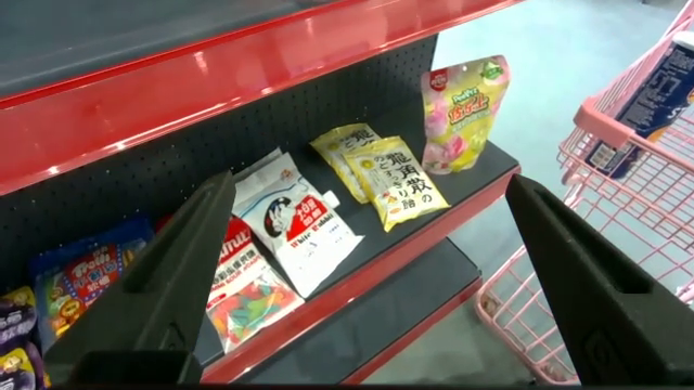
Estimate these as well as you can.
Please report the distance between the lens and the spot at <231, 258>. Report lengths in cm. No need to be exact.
53 cm.
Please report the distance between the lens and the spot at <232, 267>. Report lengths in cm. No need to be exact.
52 cm.
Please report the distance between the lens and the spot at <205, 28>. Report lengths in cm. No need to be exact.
20 cm.
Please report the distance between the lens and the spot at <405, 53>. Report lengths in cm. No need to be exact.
75 cm.
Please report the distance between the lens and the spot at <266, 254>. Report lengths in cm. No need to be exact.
57 cm.
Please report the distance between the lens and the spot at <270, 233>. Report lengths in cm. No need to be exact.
56 cm.
